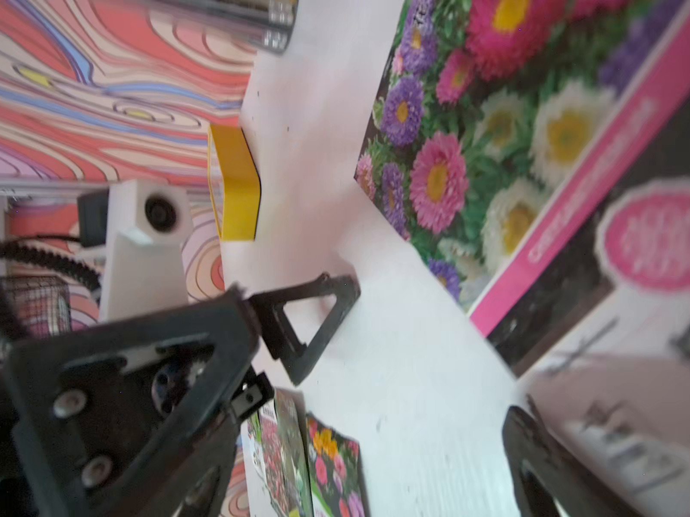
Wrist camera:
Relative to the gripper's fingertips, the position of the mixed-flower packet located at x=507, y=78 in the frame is higher.
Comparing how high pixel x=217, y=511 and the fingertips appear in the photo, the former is lower.
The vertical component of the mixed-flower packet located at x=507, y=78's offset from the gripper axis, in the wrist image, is 9.5 centimeters up.
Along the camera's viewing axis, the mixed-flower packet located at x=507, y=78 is 10.0 centimeters out.
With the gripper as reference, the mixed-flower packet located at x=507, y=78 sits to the right.
